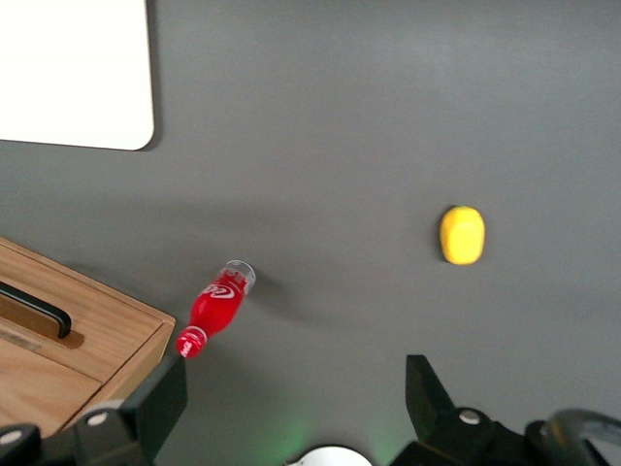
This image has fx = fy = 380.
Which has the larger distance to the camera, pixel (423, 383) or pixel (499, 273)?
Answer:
Pixel (499, 273)
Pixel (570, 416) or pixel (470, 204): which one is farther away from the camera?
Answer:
Pixel (470, 204)
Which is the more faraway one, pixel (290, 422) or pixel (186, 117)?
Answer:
Pixel (290, 422)
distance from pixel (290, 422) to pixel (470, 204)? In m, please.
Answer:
Around 0.481 m
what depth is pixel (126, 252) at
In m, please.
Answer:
Around 0.583 m
